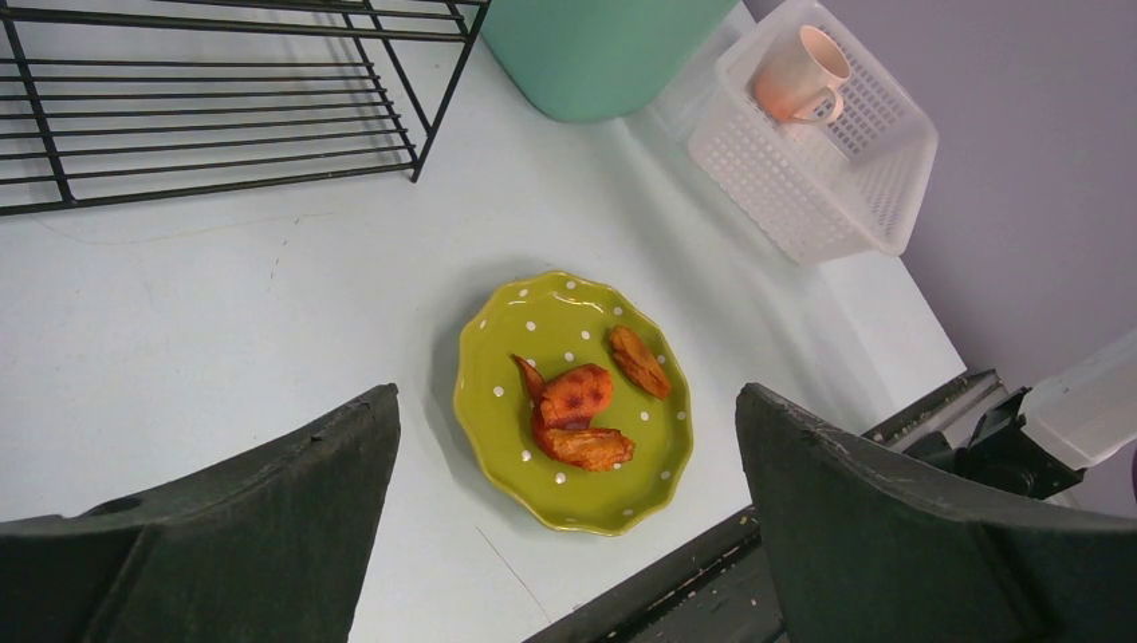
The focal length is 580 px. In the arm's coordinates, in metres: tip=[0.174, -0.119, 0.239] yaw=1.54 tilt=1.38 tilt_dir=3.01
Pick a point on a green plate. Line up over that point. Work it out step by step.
Green plate: at (546, 318)
Where the gripper would land: (383, 525)
Error right in the image: about 0.098 m
Error up in the image: about 0.159 m
Image right, in the arm's axes = (cos(yaw), sin(yaw)) = (cos(1.54), sin(1.54)) = (0.031, 1.000)
Image up, in the arm's axes = (-sin(yaw), cos(yaw)) = (-1.000, 0.031)
Move = error right * image right + error up * image up = 0.098 * (0.031, 1.000) + 0.159 * (-1.000, 0.031) = (-0.156, 0.103) m
Target = tip + move = (0.174, -0.119) + (-0.156, 0.103) = (0.018, -0.016) m
Distance to move = sqrt((-0.156)^2 + 0.103^2) = 0.187 m
Lined up before the move (within 0.02 m)? 0.187 >= 0.02, so no
